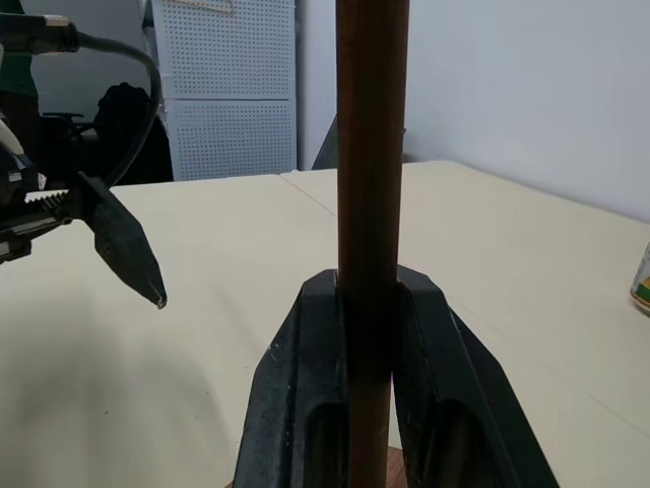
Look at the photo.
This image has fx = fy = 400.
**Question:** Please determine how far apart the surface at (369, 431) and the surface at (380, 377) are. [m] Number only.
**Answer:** 0.016

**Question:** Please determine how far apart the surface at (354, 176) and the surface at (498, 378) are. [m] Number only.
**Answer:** 0.041

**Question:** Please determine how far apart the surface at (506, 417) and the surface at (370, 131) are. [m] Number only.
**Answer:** 0.050

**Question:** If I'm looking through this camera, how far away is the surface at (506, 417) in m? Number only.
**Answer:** 0.059

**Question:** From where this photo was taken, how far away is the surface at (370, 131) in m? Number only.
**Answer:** 0.070

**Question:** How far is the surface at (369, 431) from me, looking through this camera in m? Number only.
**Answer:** 0.090

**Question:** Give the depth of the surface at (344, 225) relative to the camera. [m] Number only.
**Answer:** 0.077

